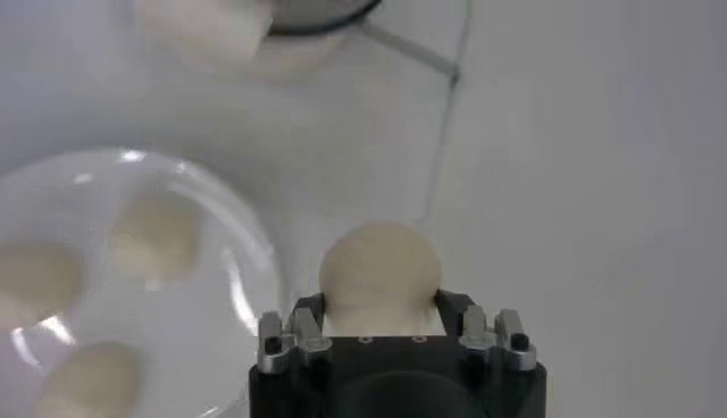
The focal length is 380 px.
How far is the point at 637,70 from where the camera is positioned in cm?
74.9

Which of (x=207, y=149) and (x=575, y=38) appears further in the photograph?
(x=575, y=38)

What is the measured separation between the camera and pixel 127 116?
1.286 feet

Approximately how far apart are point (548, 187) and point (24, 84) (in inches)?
27.94

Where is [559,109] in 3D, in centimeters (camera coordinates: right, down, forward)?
(34.0, -18.7, 65.6)

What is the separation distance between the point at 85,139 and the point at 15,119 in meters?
0.056

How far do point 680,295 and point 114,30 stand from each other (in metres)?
1.103

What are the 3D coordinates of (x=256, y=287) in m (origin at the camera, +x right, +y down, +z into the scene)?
(-0.129, 0.084, 0.436)

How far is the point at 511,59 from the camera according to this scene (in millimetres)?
609

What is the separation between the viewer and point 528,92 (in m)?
0.625

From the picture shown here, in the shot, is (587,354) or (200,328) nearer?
(200,328)

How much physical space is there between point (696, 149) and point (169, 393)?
110.8 centimetres

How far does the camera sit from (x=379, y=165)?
0.513 meters

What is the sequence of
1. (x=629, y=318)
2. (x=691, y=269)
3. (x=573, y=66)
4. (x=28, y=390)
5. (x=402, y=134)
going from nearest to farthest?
(x=28, y=390)
(x=402, y=134)
(x=573, y=66)
(x=629, y=318)
(x=691, y=269)

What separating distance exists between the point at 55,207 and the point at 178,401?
9.41 inches

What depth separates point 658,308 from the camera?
77.5 centimetres

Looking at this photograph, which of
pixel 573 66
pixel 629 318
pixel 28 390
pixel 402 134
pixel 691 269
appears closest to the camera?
pixel 28 390

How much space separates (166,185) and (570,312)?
67.5 centimetres

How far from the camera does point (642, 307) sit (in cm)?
75.4

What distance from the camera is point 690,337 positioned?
0.828 meters

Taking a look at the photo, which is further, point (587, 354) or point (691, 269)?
point (691, 269)

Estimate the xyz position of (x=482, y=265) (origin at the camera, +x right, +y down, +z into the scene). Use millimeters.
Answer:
(181, 77, 587)

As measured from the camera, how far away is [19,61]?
356 mm
